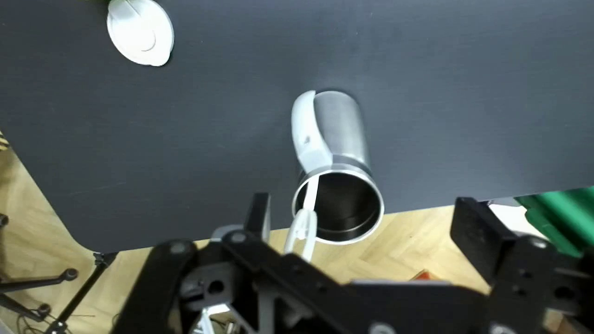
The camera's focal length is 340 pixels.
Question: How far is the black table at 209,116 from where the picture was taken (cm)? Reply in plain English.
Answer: Looks like 52.4 cm.

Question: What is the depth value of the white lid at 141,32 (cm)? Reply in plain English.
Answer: About 45.6 cm from the camera.

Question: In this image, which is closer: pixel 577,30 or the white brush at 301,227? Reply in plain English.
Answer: Going with the white brush at 301,227.

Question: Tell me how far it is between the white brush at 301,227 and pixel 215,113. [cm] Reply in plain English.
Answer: Best guess: 29.8 cm.

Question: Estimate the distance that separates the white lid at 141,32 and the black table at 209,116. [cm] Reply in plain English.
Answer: The distance is about 14.2 cm.

